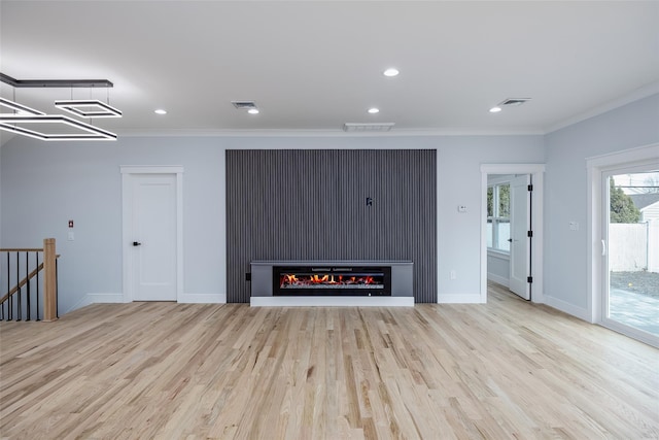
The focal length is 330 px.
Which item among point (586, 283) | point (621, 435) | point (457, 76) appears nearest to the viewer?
point (621, 435)

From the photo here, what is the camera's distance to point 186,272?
5406 mm

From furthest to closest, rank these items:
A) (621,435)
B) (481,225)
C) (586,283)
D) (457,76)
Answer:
(481,225)
(586,283)
(457,76)
(621,435)

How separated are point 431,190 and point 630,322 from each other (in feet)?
9.54

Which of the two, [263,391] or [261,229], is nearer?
[263,391]

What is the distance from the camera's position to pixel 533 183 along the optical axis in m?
5.41

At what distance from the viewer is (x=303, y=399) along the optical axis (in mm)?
2500

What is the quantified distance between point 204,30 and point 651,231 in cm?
490

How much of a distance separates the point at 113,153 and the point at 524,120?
20.9 ft

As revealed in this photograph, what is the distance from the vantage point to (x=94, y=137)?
3902 mm

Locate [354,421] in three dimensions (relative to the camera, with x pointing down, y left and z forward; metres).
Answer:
(1.34, -0.17, 2.22)

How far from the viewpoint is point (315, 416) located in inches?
89.9

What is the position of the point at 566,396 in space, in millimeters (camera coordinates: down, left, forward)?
(1349, -1819, 2553)

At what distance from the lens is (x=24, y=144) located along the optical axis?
17.8 feet

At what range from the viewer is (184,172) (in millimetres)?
5410

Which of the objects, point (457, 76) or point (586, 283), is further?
point (586, 283)

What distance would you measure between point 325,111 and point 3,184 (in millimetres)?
5414

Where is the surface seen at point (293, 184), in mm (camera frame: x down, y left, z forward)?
(-565, 574, 5379)

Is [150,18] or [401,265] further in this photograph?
[401,265]

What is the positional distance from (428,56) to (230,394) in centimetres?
318

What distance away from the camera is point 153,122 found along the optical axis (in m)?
4.91

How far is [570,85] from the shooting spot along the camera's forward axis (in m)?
3.48

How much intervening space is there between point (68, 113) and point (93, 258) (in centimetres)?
226
